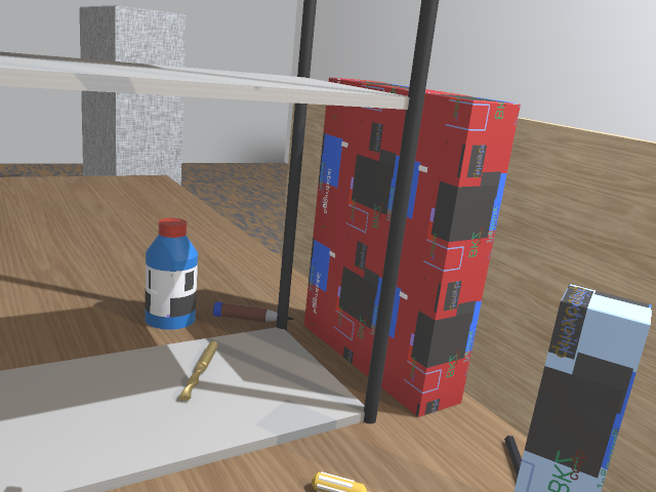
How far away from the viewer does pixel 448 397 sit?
553 millimetres

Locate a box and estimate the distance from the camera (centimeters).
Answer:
(432, 240), 50.2 centimeters

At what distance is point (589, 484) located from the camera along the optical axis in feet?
1.225

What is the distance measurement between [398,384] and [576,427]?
0.208 metres

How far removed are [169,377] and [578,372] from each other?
35.0 cm

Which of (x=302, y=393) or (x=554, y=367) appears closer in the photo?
(x=554, y=367)

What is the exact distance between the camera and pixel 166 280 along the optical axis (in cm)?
63.2

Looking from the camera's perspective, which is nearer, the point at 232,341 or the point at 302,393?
the point at 302,393

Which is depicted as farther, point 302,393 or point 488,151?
point 302,393

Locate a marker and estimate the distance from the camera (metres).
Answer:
(244, 313), 0.683 metres

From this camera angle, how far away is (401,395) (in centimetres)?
55.5

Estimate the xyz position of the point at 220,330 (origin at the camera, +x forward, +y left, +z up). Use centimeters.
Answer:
(66.1, 11.9, -9.4)

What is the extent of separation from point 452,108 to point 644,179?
40.9 centimetres

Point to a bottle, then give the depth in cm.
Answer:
[171,277], 63.1 cm

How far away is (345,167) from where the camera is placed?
59.6cm

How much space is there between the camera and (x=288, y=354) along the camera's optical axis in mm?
607

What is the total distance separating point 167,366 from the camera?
0.560m

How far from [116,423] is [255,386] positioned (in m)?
0.125

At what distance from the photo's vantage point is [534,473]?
39.0 cm

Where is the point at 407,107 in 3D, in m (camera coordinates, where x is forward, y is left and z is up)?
(0.440, -0.059, 0.103)
